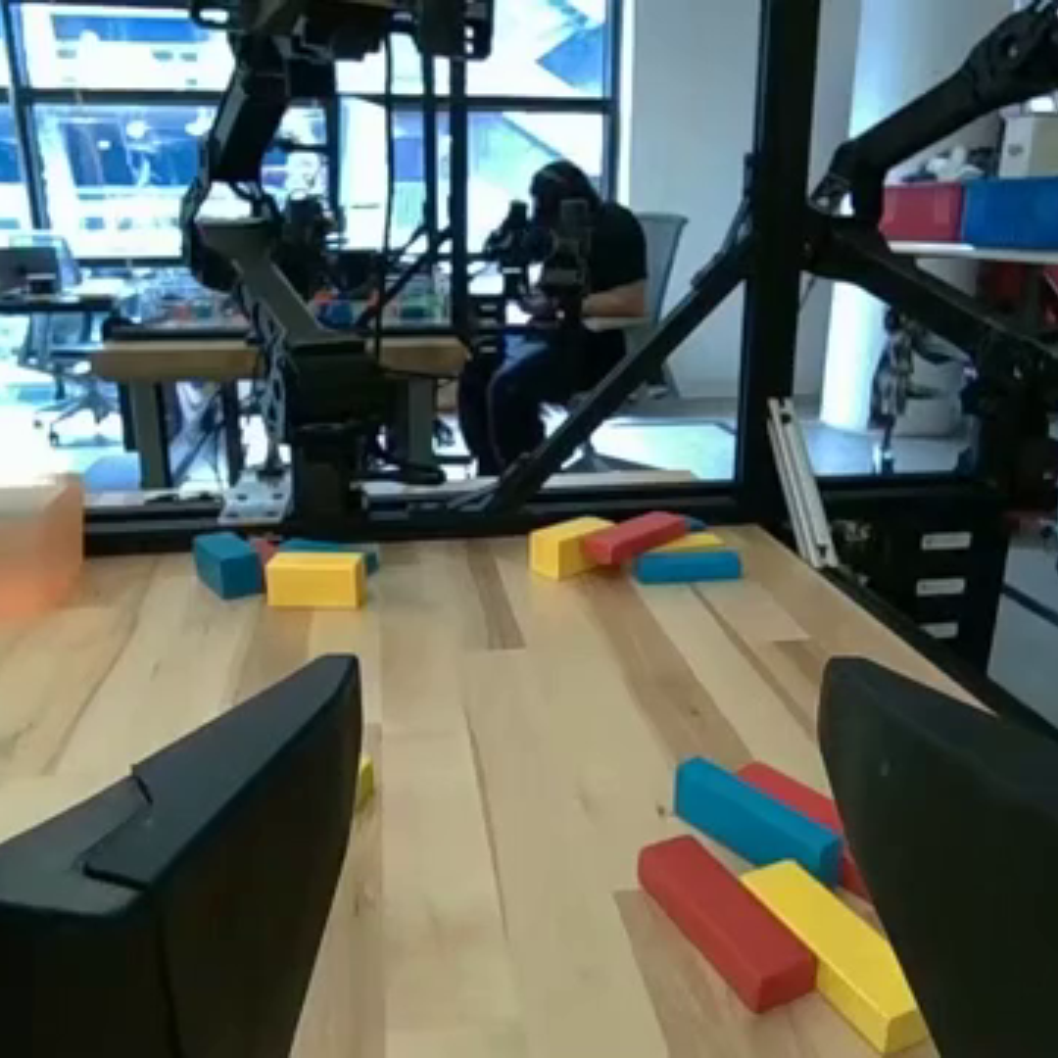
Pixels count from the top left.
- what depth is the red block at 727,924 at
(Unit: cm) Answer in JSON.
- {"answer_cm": 32.5}
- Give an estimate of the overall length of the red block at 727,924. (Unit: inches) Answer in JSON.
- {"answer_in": 2.8}
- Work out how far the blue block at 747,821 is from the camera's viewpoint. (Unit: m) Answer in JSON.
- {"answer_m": 0.377}
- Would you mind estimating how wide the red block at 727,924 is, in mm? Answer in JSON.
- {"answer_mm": 26}
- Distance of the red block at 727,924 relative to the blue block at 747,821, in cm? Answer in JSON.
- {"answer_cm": 6.0}
